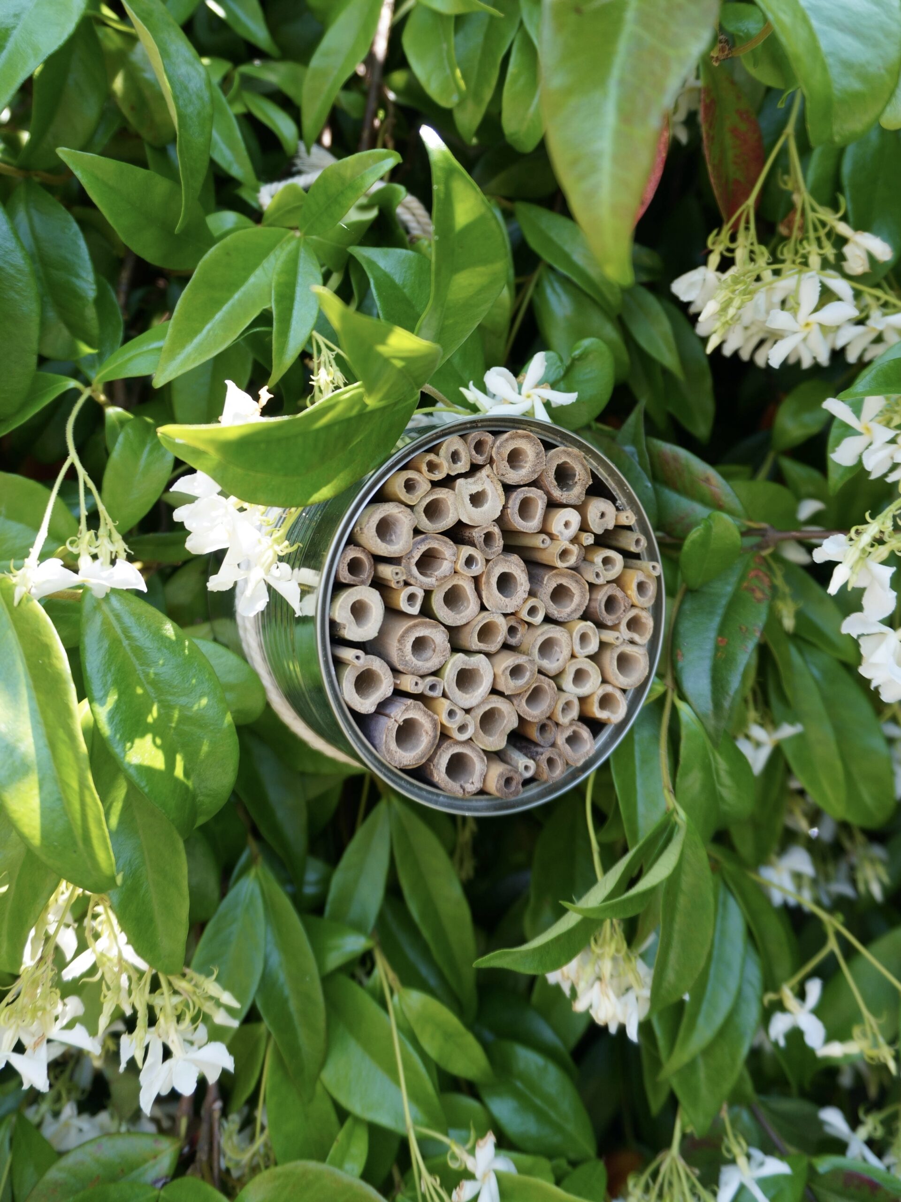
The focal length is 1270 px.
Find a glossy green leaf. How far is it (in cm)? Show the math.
Position in the image: (159, 707)
Edges: (106, 597), (211, 815)
Span in pixels = √((211 − 106)² + (815 − 597)²) = 242 px
Physical span ≈ 5.4 cm
Depth = focal length × physical span ÷ span in pixels = 1270 × 5.4 ÷ 242 = 28.3 cm
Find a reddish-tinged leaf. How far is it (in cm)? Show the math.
Position in the image: (728, 138)
Edges: (717, 67), (739, 206)
Span in pixels = √((739 − 717)² + (206 − 67)²) = 141 px
Physical span ≈ 3.9 cm
Depth = focal length × physical span ÷ span in pixels = 1270 × 3.9 ÷ 141 = 35.1 cm
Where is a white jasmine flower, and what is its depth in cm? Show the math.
Position in the image: (806, 325)
Edges: (776, 367), (830, 282)
Span in pixels = √((830 − 776)² + (367 − 282)²) = 101 px
Physical span ≈ 2.6 cm
Depth = focal length × physical span ÷ span in pixels = 1270 × 2.6 ÷ 101 = 32.7 cm
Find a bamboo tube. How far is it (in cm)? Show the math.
Position in the image: (411, 643)
Edges: (378, 635), (448, 654)
Span in pixels = √((448 − 378)² + (654 − 635)²) = 73 px
Physical span ≈ 1.6 cm
Depth = focal length × physical span ÷ span in pixels = 1270 × 1.6 ÷ 73 = 27.8 cm
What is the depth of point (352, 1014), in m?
0.362
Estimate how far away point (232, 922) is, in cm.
35.0
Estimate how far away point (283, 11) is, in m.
0.406
